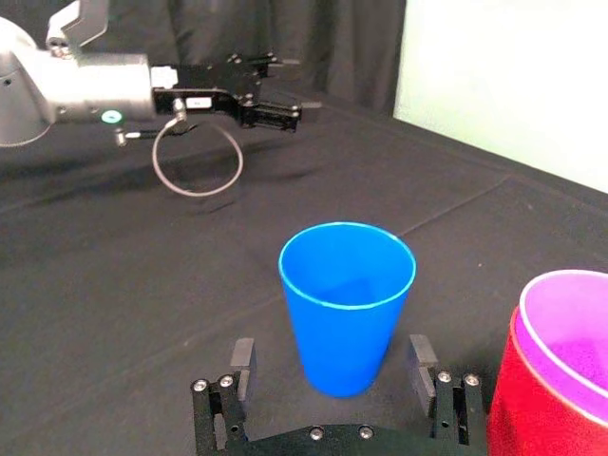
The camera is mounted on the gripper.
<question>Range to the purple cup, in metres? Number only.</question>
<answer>0.163</answer>
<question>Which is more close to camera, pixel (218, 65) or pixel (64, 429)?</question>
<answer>pixel (64, 429)</answer>
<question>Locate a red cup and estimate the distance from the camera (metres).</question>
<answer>(533, 418), 0.134 m</answer>
